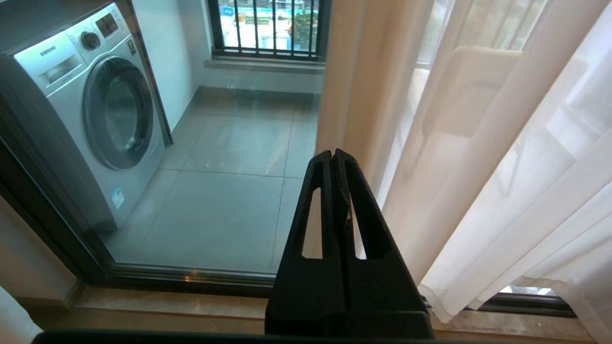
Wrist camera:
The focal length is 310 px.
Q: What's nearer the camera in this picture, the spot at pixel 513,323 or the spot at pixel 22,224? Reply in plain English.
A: The spot at pixel 513,323 and the spot at pixel 22,224 differ in depth, and the closer of them is the spot at pixel 22,224.
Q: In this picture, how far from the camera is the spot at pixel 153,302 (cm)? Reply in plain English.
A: The camera is separated from the spot at pixel 153,302 by 104.2 centimetres.
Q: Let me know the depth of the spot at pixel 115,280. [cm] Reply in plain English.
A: The z-distance from the camera to the spot at pixel 115,280 is 102.9 centimetres.
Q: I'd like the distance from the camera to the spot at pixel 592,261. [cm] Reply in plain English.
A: The spot at pixel 592,261 has a depth from the camera of 106.6 centimetres.
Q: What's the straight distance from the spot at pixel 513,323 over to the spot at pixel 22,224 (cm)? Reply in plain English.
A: Measured point to point, the spot at pixel 513,323 and the spot at pixel 22,224 are 168.2 centimetres apart.
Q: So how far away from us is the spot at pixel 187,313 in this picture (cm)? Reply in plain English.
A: The spot at pixel 187,313 is at a depth of 102.8 centimetres.
